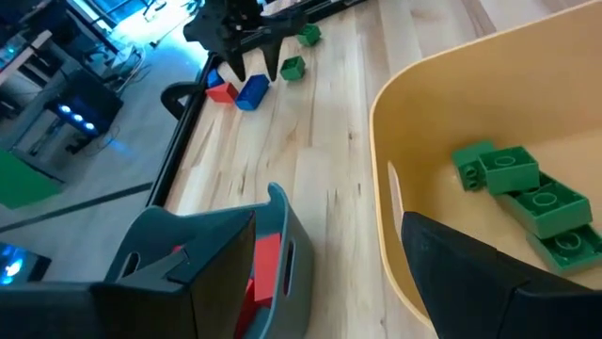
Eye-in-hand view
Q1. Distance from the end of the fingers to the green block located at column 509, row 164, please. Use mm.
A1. About 176 mm.

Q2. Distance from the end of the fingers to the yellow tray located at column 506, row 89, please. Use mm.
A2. About 205 mm.

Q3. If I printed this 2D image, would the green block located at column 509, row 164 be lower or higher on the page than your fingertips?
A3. Higher.

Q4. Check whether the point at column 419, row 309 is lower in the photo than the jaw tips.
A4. Yes.

